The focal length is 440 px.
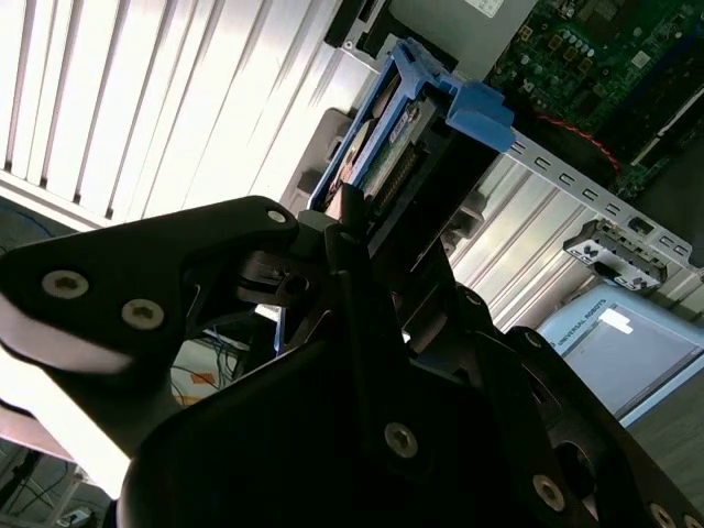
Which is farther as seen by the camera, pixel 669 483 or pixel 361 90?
pixel 361 90

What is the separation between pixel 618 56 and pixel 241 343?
1283 mm

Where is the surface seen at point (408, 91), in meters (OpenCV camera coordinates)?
(0.020, -0.059, 0.151)

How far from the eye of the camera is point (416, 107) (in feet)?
0.471

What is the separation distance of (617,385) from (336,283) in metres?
0.651

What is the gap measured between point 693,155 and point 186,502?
52.6 cm

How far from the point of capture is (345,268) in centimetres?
10.1

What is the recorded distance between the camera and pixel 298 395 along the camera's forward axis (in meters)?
0.073

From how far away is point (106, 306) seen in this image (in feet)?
0.224

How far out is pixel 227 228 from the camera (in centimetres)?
9.7

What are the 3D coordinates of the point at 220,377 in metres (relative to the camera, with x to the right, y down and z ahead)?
(-0.493, 0.440, 1.645)

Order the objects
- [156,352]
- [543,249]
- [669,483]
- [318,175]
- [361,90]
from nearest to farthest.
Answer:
1. [156,352]
2. [669,483]
3. [361,90]
4. [318,175]
5. [543,249]

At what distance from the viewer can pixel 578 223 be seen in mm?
503

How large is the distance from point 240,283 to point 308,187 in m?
0.366

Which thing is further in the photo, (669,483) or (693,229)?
(693,229)

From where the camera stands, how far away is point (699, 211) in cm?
37.9

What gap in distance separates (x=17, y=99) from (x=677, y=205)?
0.678 meters

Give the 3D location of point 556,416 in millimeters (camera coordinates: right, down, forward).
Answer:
(49, 37, 103)

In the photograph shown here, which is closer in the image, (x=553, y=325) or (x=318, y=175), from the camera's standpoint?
(x=318, y=175)

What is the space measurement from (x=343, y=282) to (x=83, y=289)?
0.161 ft

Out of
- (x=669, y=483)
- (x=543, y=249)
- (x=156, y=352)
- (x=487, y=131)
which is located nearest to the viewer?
(x=156, y=352)

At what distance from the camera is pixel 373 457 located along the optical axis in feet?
0.205

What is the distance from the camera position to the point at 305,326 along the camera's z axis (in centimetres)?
10.6
